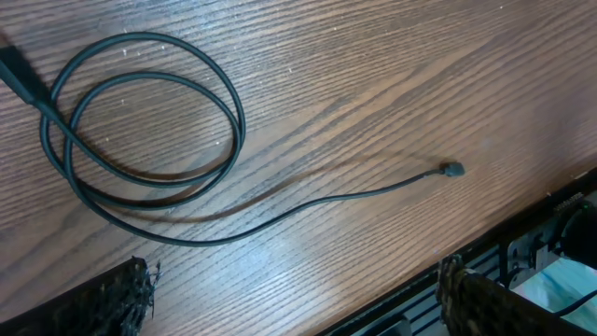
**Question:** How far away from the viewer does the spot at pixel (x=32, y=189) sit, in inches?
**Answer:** In camera coordinates, the spot at pixel (x=32, y=189) has a depth of 7 inches.

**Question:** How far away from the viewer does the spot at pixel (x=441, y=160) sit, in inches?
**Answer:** In camera coordinates, the spot at pixel (x=441, y=160) has a depth of 11 inches.

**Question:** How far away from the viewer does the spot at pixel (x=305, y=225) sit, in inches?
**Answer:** In camera coordinates, the spot at pixel (x=305, y=225) has a depth of 10 inches.

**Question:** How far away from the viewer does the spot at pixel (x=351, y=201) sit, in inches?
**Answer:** In camera coordinates, the spot at pixel (x=351, y=201) has a depth of 10 inches.

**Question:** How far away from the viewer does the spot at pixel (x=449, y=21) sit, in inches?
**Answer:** In camera coordinates, the spot at pixel (x=449, y=21) has a depth of 9 inches.

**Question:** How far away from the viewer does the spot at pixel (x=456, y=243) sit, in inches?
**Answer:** In camera coordinates, the spot at pixel (x=456, y=243) has a depth of 13 inches.

